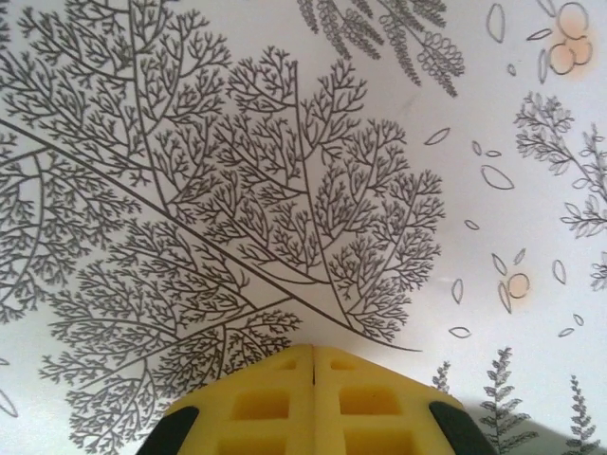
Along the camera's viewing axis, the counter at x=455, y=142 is 9 cm out.
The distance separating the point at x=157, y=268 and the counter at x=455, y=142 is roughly 8 cm.
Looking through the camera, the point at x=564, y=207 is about 10 cm away.
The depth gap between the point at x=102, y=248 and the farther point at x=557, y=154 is 2 cm.
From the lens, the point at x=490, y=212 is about 10 cm away.
